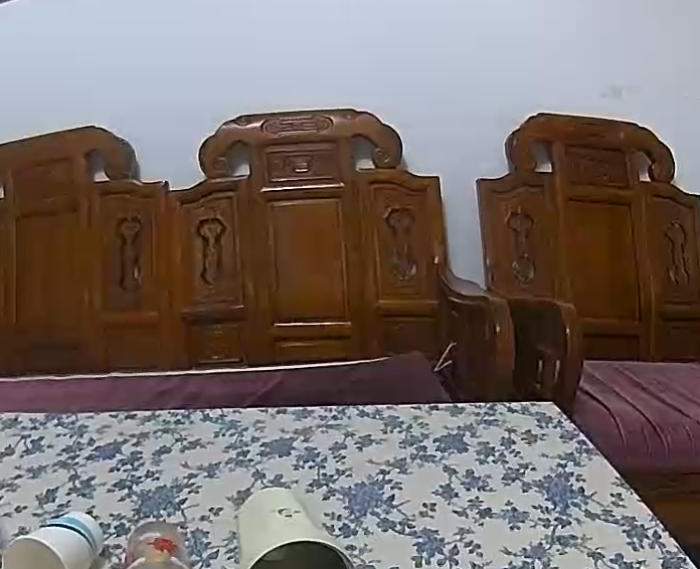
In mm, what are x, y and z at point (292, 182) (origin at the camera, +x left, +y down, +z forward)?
(141, -266, 1599)

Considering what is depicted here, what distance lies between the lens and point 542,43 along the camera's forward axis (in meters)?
1.611

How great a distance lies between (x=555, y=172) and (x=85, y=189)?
126.5cm

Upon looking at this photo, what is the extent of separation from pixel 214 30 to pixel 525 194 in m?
0.922

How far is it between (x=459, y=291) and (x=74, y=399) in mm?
888

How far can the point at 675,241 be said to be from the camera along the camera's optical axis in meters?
1.598

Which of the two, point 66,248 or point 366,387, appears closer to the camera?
point 366,387

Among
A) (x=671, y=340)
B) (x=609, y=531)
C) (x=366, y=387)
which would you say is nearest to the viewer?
(x=609, y=531)

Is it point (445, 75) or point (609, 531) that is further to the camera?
point (445, 75)

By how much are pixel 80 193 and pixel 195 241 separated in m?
0.359

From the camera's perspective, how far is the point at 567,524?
0.587 meters

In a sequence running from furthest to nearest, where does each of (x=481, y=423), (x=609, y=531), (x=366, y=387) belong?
(x=366, y=387) > (x=481, y=423) > (x=609, y=531)

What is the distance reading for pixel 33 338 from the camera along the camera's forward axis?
5.081 ft

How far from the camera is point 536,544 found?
21.69 inches

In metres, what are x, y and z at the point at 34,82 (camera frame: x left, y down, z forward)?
(0.861, -0.632, 1.577)

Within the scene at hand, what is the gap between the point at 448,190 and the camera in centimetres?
164.8

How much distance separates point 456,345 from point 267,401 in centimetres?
42.4

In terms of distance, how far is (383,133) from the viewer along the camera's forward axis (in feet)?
5.245

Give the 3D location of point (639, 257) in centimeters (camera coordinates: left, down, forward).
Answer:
(-80.6, -11.0, 159.4)

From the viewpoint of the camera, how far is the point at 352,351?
156.2 cm

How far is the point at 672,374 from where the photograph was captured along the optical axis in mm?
1409

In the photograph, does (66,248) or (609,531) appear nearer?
(609,531)

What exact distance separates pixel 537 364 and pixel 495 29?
38.38 inches
